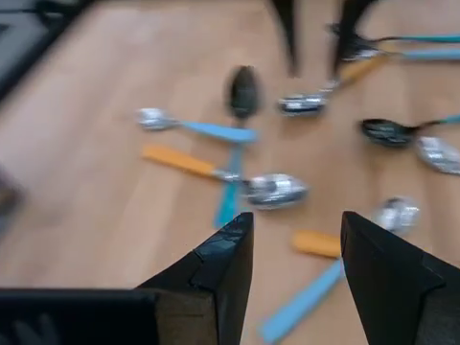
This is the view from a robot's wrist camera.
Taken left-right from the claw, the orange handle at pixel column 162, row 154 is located 12.2 cm to the left.
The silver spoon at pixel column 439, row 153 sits 28.9 cm from the camera.
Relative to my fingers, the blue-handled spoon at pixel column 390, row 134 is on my right.
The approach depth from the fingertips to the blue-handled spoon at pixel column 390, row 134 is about 19.8 cm.
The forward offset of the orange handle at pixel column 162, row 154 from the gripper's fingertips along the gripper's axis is 22.4 cm.
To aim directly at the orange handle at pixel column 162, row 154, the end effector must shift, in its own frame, down.
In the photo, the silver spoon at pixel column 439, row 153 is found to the right of the gripper.
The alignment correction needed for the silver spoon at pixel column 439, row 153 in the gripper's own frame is 15.1 cm to the right and 2.4 cm down.
